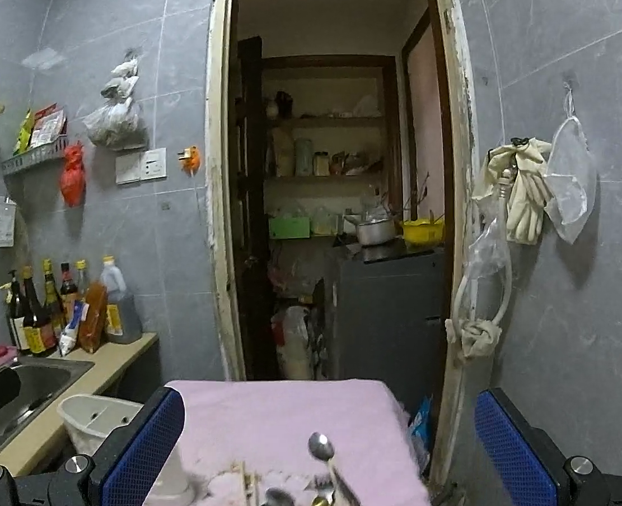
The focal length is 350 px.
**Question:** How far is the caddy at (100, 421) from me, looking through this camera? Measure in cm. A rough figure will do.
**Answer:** 36

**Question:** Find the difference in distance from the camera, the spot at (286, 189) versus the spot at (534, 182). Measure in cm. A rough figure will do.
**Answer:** 161

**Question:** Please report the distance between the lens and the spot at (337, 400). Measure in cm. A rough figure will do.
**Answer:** 61

